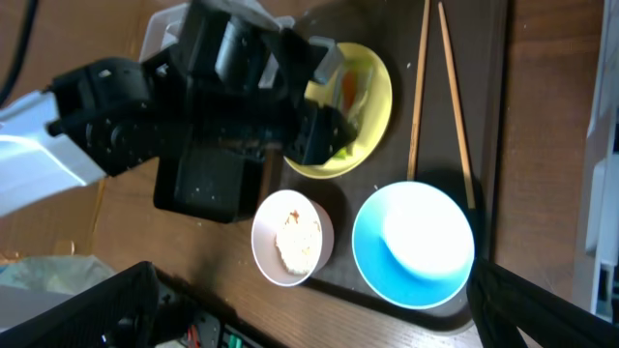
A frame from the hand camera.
The brown tray at x=379, y=23 is fixed in place; which horizontal direction should the white cup at x=286, y=201 be shifted to reach it?
right
For the gripper to distance itself from the yellow plate at x=374, y=114, does it need to move left or right?
left
In the photo, compared with the yellow plate at x=374, y=114, is the white cup at x=286, y=201 down or up?
down
